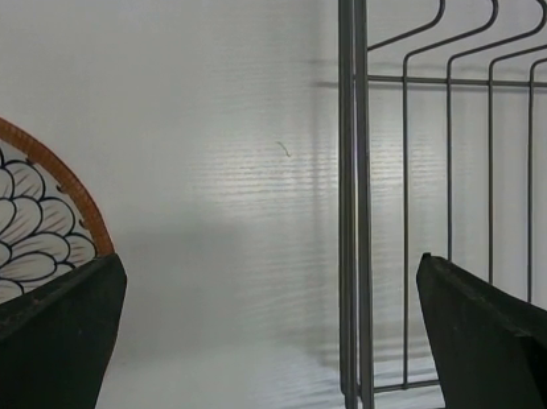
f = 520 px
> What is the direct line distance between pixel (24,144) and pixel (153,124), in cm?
7.3
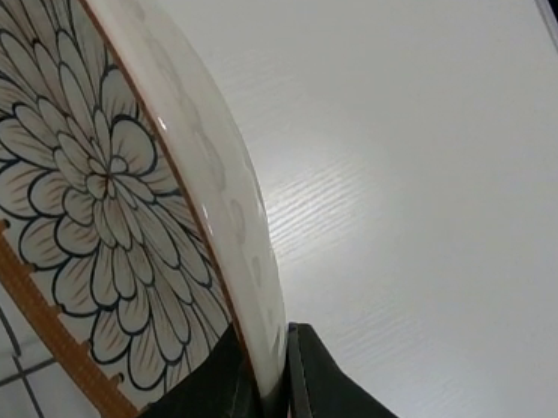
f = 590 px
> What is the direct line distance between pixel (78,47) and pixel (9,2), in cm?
2.7
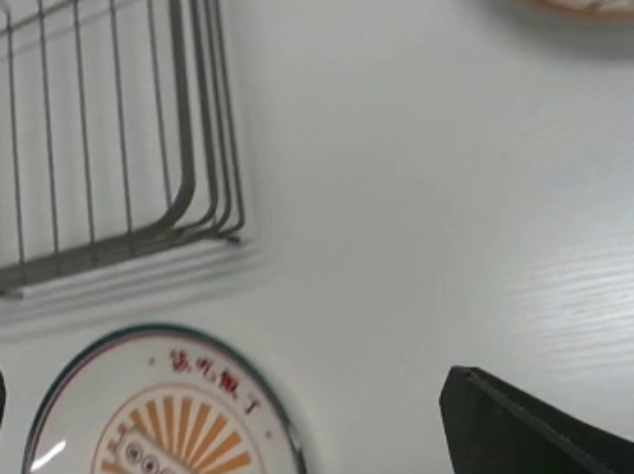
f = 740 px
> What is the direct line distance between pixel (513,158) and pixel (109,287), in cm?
25.7
